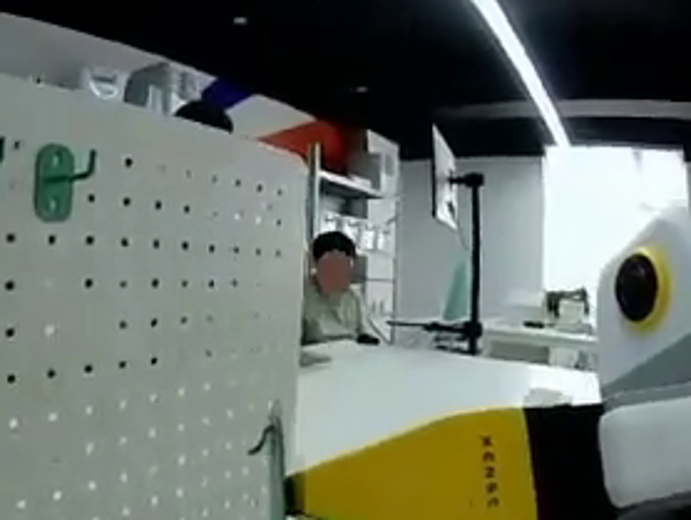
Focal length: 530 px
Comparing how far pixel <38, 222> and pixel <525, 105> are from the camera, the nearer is pixel <38, 222>.
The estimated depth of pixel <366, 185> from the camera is 482 cm.
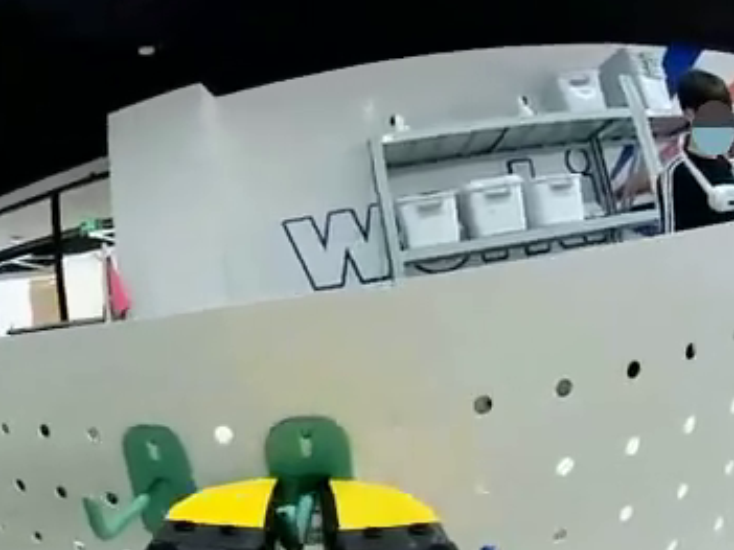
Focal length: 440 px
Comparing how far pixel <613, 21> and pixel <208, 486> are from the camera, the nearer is pixel <208, 486>.
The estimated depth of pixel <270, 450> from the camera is 12 cm.
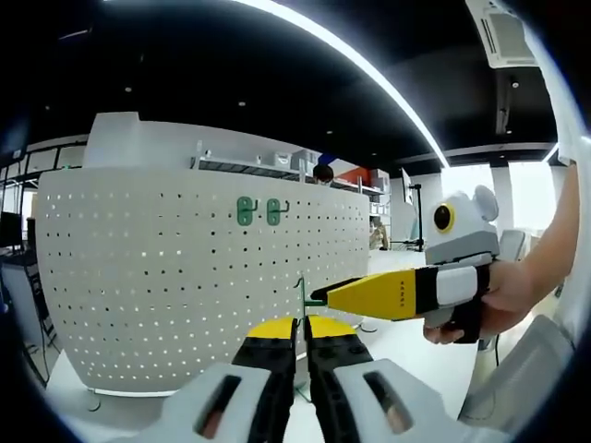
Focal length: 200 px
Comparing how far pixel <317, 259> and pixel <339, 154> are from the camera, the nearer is pixel <317, 259>.
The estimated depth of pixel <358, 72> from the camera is 184 cm.
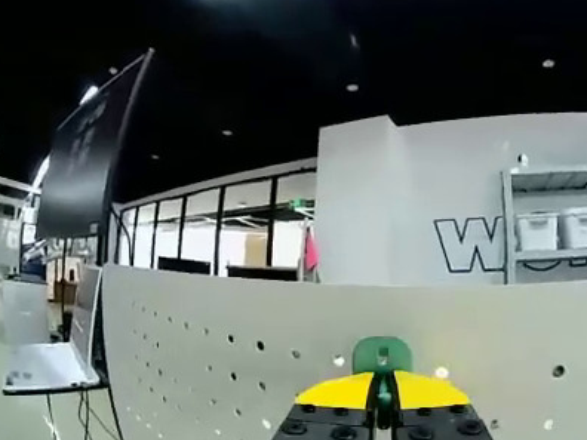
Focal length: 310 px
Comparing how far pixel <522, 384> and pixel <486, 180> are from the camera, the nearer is pixel <522, 384>.
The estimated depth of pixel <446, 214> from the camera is 240 cm.
